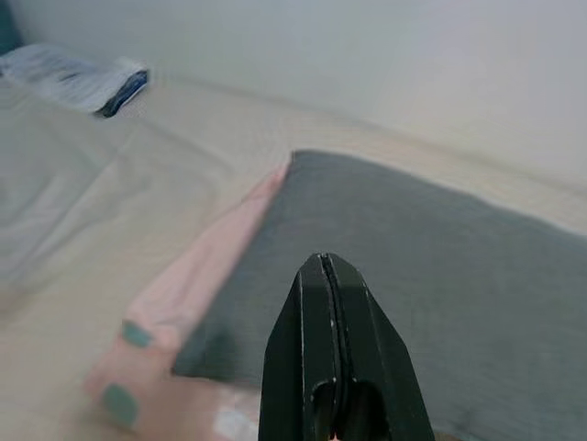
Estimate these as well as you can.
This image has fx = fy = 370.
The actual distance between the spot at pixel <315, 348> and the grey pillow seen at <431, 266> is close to 22.4 cm.
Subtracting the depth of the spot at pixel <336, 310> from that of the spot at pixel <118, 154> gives 60.2 cm.
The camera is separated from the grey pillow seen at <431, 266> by 27.3 cm.
